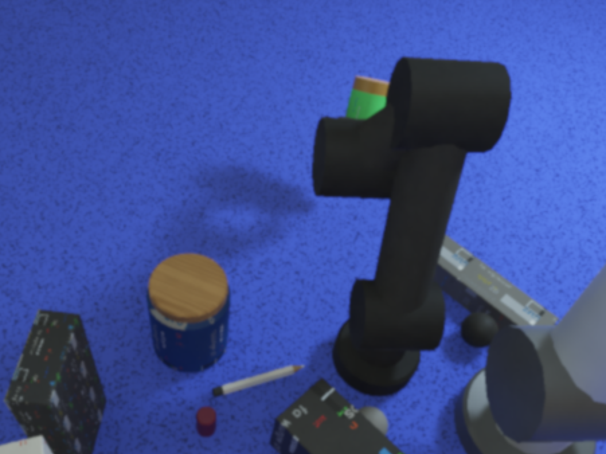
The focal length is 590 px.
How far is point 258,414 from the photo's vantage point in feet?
2.06

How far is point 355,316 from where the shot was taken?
0.62m

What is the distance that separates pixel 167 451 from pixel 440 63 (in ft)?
1.48

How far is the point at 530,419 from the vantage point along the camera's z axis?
1.731 feet

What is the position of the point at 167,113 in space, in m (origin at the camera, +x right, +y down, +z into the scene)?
(-0.218, -0.178, 0.941)

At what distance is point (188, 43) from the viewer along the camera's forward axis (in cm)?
107.5

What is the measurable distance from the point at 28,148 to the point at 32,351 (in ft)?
1.61

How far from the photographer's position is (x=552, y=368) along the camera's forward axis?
1.689 ft

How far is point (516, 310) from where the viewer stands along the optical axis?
0.73 m

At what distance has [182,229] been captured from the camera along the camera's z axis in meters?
0.79

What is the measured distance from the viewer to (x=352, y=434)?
556mm

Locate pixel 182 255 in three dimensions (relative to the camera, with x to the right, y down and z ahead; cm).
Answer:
(-12.8, 3.1, 60.8)
